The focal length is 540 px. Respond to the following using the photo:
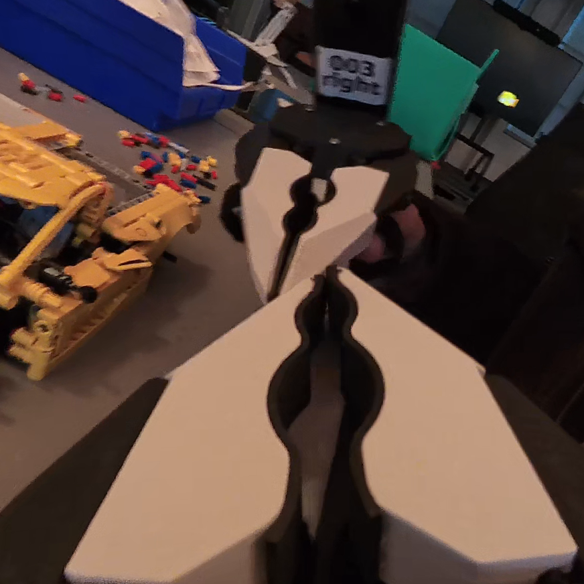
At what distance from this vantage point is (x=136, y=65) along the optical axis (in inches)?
22.36

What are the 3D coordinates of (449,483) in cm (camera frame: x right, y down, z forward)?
(2.2, 2.7, 7.3)

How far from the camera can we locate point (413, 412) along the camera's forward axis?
0.281ft

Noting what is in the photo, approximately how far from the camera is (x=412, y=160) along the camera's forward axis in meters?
0.282

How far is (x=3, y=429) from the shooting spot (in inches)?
8.54

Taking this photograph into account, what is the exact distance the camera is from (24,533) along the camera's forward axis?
7.0 centimetres

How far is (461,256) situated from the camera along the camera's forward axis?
38.3 centimetres

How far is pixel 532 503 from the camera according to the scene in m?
0.069

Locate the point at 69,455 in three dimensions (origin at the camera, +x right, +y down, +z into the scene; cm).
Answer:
(-3.2, 2.4, 8.1)

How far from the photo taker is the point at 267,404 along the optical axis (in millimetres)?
89

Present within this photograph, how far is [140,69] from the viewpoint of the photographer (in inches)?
22.40
